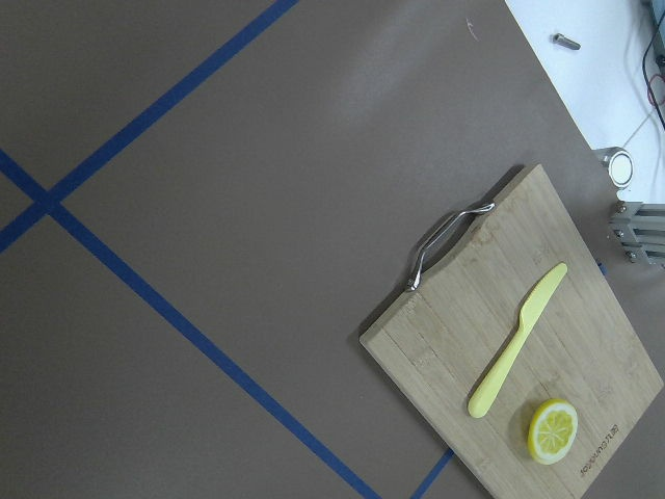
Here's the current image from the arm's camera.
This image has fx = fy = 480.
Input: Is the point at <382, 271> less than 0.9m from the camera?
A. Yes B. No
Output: A
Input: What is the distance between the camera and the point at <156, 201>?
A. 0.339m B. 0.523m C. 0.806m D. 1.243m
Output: A
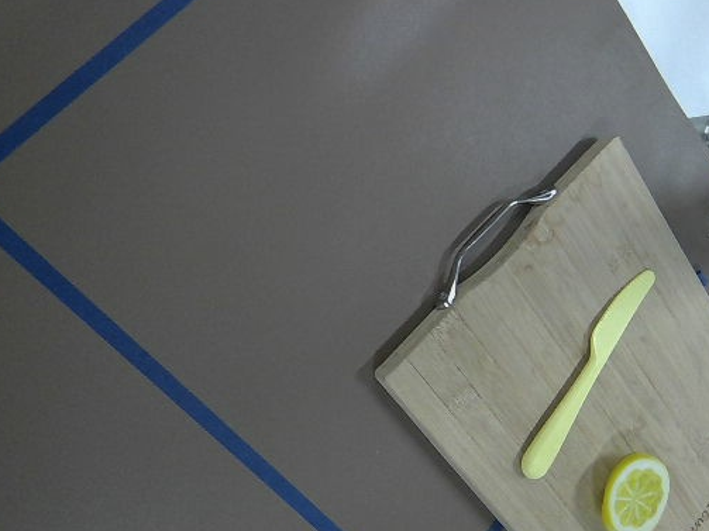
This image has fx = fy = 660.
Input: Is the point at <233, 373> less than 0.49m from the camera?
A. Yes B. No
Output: A
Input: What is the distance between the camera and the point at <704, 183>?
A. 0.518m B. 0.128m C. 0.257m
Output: A
